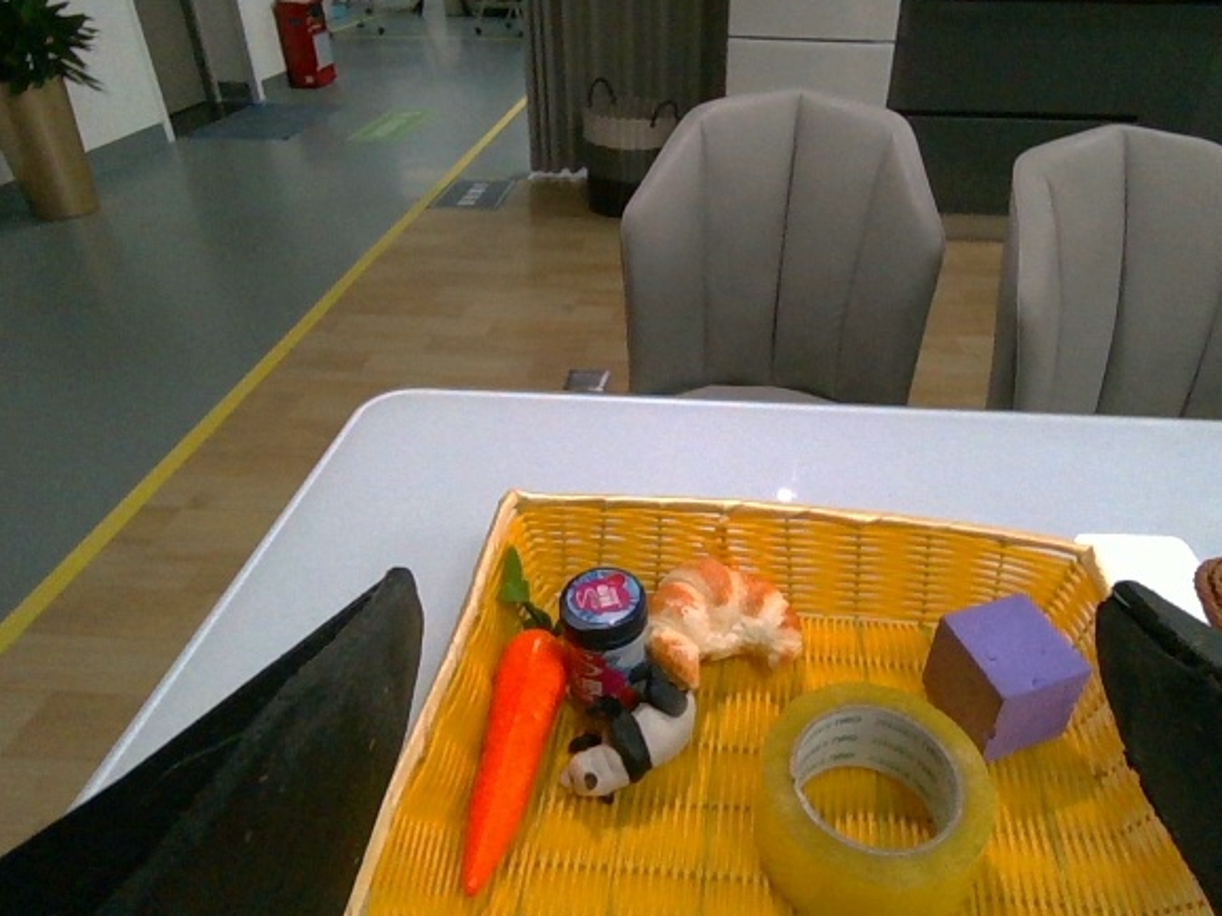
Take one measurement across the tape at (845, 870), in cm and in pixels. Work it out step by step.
Actual span: about 10.6 cm
Edges: (758, 804), (993, 804)
Span in the image = 993 - 758 = 235 px
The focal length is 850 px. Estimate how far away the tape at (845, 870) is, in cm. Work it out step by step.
Depth = focal length * actual span / span in the image = 850 * 10.6 / 235 = 38.3 cm
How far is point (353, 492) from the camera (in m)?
0.69
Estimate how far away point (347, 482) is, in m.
0.70
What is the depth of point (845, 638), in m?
0.53
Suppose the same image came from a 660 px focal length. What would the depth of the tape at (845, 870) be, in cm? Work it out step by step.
Depth = focal length * actual span / span in the image = 660 * 10.6 / 235 = 29.8 cm
